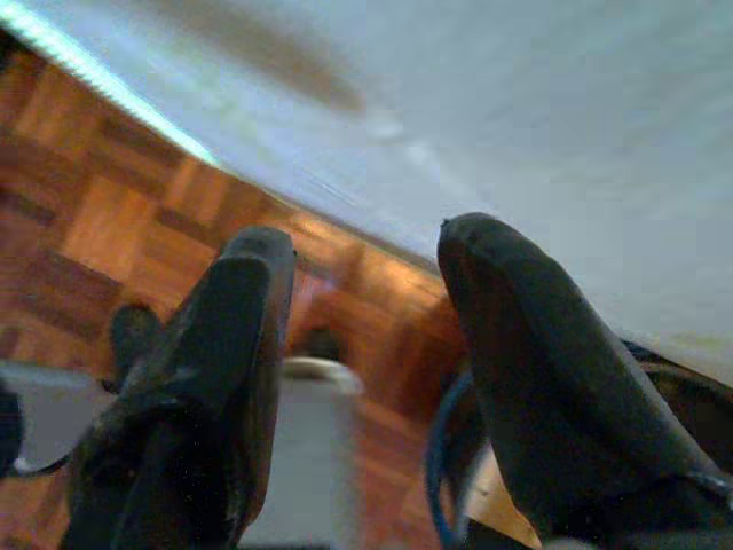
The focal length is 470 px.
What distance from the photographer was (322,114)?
140mm

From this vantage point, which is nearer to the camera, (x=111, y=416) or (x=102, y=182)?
(x=111, y=416)

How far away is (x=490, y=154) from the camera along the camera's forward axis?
0.353 feet

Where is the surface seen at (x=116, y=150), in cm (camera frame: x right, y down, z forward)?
(-34.1, -16.4, 62.6)

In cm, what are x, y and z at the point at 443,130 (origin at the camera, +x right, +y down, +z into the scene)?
(1.9, -3.3, 10.9)

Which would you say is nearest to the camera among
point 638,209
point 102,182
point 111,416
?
point 111,416

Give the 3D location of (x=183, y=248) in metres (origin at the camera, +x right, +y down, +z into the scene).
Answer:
(-0.252, -0.030, 0.636)

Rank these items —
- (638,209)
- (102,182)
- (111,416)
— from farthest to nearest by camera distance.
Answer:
1. (102,182)
2. (638,209)
3. (111,416)

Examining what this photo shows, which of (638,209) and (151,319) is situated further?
(151,319)

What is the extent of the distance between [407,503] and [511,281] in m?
0.67

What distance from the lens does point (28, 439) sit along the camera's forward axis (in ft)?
1.15

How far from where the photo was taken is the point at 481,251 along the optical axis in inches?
3.20

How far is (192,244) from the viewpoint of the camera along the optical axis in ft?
2.08

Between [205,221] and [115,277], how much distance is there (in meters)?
0.15

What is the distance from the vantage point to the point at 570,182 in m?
0.10

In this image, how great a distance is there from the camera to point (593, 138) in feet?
0.26

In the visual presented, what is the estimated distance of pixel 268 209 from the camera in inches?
24.79

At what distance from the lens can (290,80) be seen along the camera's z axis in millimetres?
126

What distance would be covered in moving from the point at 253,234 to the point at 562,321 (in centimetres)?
6.0

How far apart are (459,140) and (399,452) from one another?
1.989ft

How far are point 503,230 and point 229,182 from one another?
1.946ft

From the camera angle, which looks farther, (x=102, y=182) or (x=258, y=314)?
(x=102, y=182)
